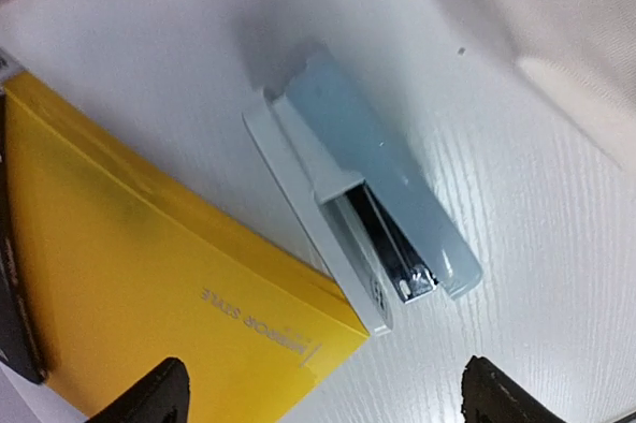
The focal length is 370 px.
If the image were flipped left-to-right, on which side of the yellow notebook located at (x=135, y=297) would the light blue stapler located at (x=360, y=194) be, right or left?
left
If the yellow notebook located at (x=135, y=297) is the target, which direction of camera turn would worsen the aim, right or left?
right
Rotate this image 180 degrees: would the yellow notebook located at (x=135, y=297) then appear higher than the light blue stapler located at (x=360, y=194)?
yes
